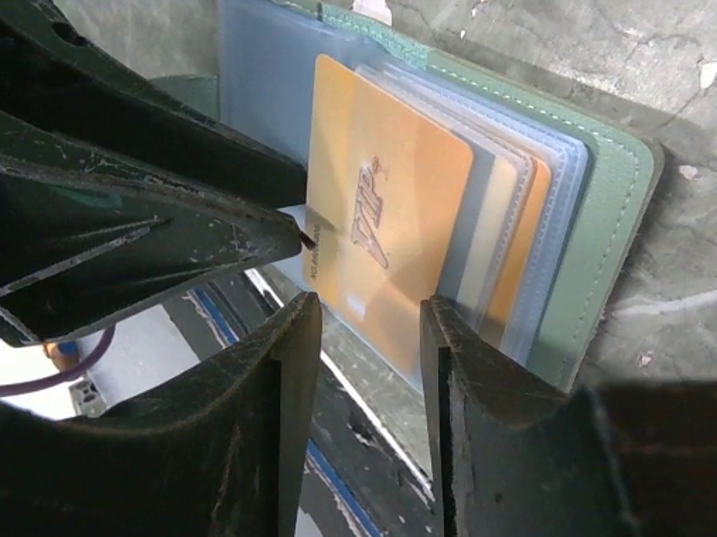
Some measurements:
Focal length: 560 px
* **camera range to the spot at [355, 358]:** 21.4 centimetres
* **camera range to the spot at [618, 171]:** 10.4 centimetres
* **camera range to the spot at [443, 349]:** 10.4 centimetres
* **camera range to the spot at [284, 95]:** 17.6 centimetres
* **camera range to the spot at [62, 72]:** 15.2 centimetres
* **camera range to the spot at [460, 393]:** 8.2 centimetres
